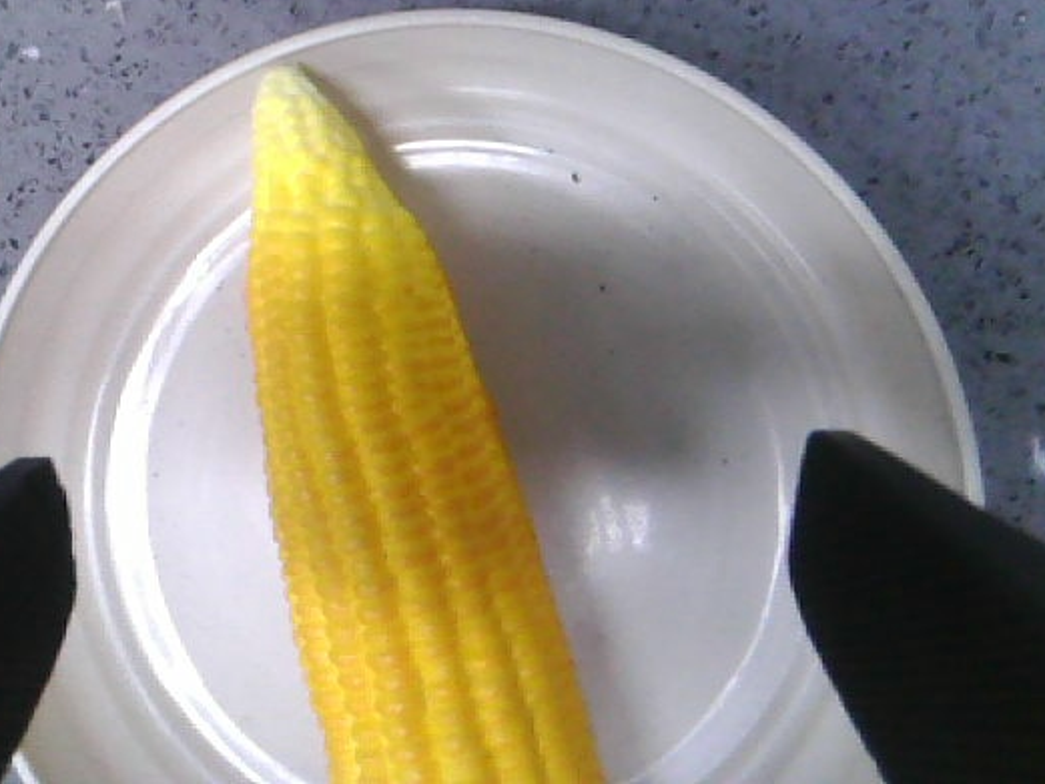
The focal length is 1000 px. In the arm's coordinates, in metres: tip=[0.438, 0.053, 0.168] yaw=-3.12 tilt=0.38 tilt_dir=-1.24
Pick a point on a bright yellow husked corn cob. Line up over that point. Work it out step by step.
Bright yellow husked corn cob: pixel (438, 664)
Where the gripper would land: (462, 433)
Offset right in the image ≈ -0.004 m
Offset up in the image ≈ -0.037 m
Image right, in the arm's axes = (cos(yaw), sin(yaw)) = (cos(-3.12), sin(-3.12)) = (-1.000, -0.022)
Image up, in the arm's axes = (-sin(yaw), cos(yaw)) = (0.022, -1.000)
Move = offset right * image right + offset up * image up = -0.004 * (-1.000, -0.022) + (-0.037) * (0.022, -1.000) = (0.003, 0.037) m
Target = tip + move = (0.438, 0.053) + (0.003, 0.037) = (0.441, 0.090) m
Length of the move = sqrt(0.003^2 + 0.037^2) = 0.037 m
Lined up to begin with (within 0.02 m)? 0.037 >= 0.02, so no
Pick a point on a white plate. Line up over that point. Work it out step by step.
White plate: pixel (686, 301)
Where the gripper would land: (462, 433)
Offset right in the image ≈ 0.043 m
Offset up in the image ≈ 0.021 m
Image right, in the arm's axes = (cos(yaw), sin(yaw)) = (cos(-3.12), sin(-3.12)) = (-1.000, -0.022)
Image up, in the arm's axes = (-sin(yaw), cos(yaw)) = (0.022, -1.000)
Move = offset right * image right + offset up * image up = 0.043 * (-1.000, -0.022) + 0.021 * (0.022, -1.000) = (-0.043, -0.022) m
Target = tip + move = (0.438, 0.053) + (-0.043, -0.022) = (0.395, 0.031) m
Length of the move = sqrt((-0.043)^2 + (-0.022)^2) = 0.048 m
Lined up to begin with (within 0.02 m)? 0.048 >= 0.02, so no
